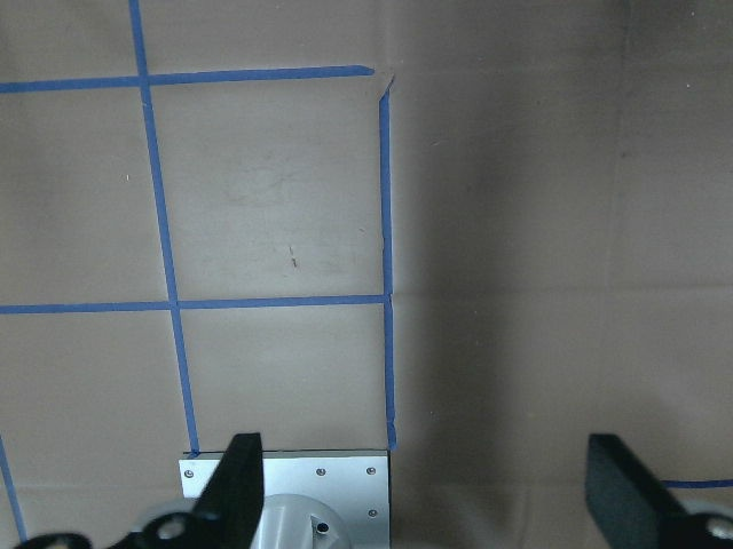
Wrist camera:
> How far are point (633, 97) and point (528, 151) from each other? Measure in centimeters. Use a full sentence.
The segment joining point (633, 97) and point (528, 151) has a length of 11.4 cm.
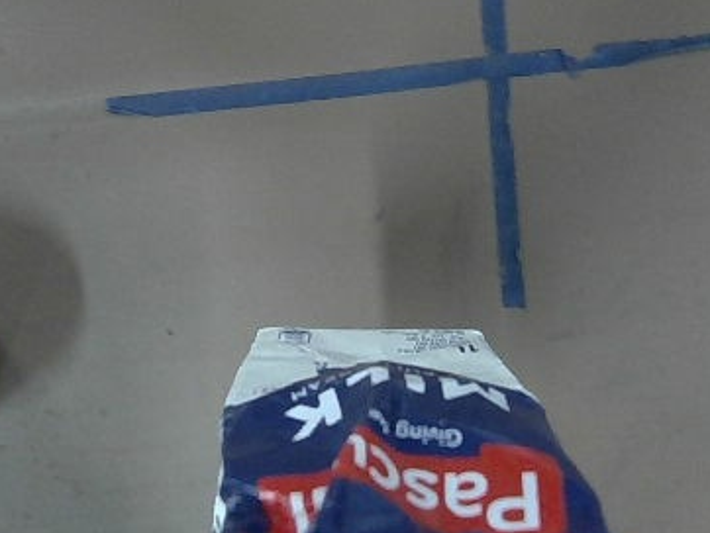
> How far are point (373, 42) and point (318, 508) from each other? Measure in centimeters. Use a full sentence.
The segment joining point (373, 42) and point (318, 508) has a length of 27.7 cm.
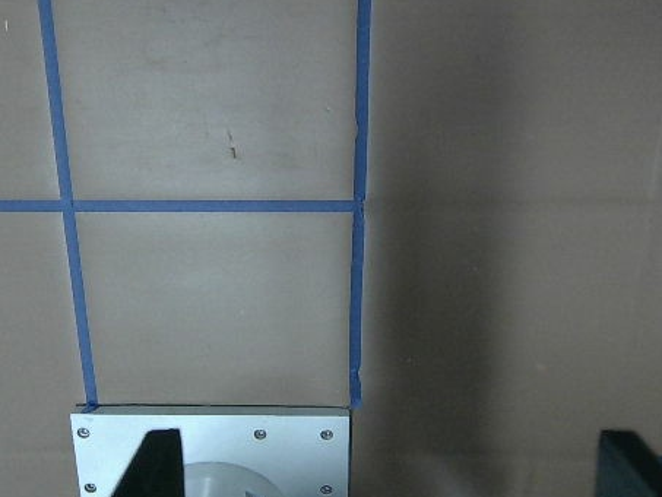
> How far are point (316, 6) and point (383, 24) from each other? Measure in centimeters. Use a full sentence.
The segment joining point (316, 6) and point (383, 24) has a length of 5.2 cm.
